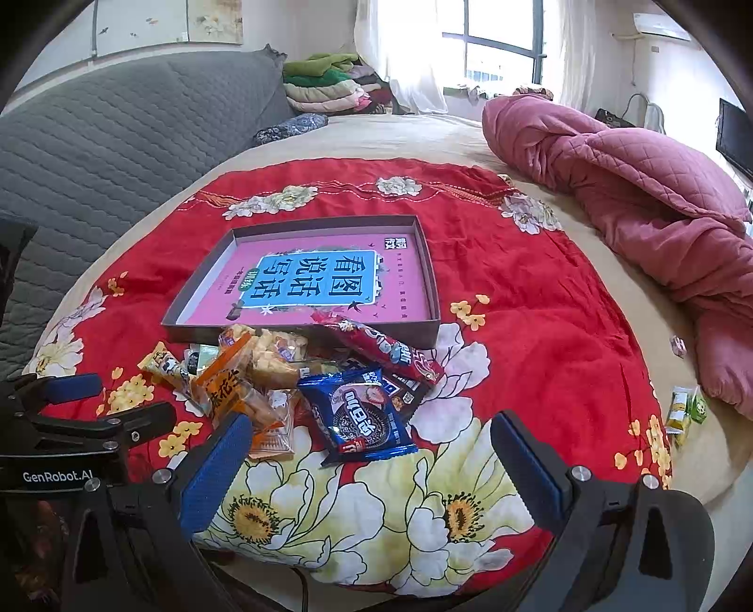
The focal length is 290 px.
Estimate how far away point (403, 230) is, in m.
0.419
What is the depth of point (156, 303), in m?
0.343
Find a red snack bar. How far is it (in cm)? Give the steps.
Location: (398, 358)
Opposite edges: (311, 316), (439, 377)
Apparent span = √((439 − 311)² + (377 − 316)²) = 142 px
True span ≈ 11.5 cm
Depth = focal length × true span / apparent span = 290 × 11.5 / 142 = 23.5 cm
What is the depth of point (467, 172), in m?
0.541
